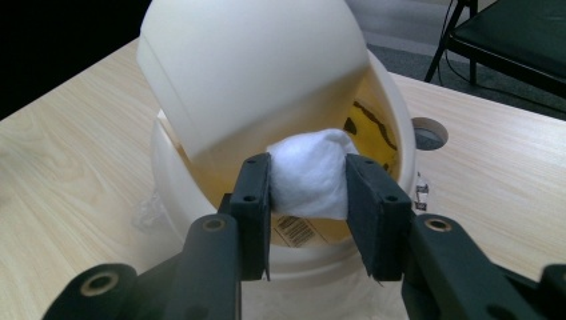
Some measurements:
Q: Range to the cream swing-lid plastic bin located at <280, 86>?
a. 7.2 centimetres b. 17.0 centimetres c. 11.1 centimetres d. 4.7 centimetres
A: c
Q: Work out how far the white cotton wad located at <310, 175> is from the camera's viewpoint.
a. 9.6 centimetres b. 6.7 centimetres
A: a
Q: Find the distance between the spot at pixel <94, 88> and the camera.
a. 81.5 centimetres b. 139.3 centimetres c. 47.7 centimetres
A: c
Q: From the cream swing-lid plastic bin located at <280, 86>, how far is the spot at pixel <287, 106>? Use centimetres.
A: 0.8 centimetres
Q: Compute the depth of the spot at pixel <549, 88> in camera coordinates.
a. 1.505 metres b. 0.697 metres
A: b
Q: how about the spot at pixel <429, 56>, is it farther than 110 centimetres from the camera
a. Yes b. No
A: a
